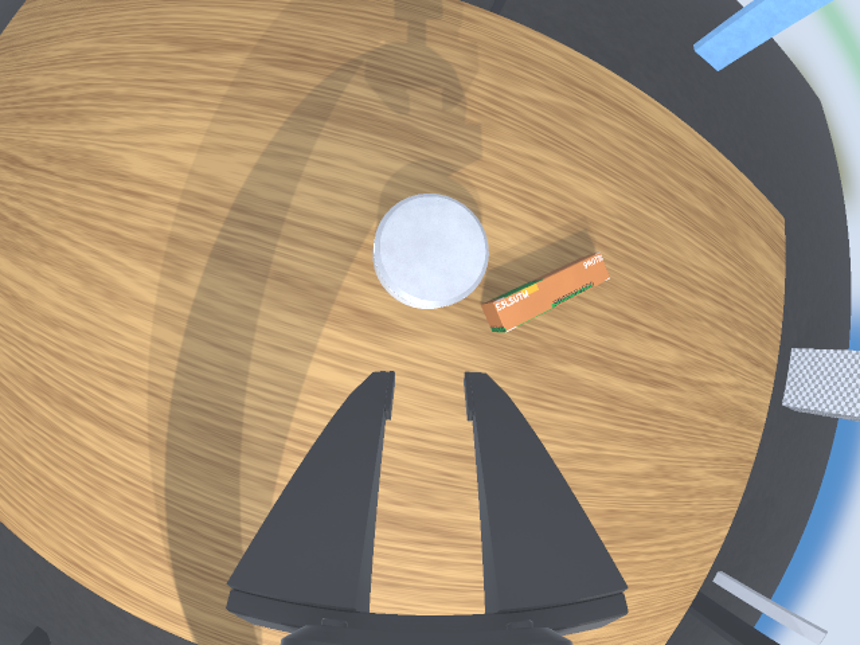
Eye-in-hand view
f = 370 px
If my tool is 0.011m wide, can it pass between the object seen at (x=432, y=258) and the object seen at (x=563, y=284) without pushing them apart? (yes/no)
Yes.

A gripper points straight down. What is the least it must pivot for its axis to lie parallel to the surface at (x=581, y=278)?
Around 90°.

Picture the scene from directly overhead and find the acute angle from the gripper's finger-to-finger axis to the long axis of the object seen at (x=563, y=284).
Around 25°.

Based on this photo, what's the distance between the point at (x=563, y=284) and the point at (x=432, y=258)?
Around 0.109m.

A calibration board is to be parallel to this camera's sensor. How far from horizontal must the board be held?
Around 11°.

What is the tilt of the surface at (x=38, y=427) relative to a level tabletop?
Around 0°.

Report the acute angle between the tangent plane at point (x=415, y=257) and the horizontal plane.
Around 0°.

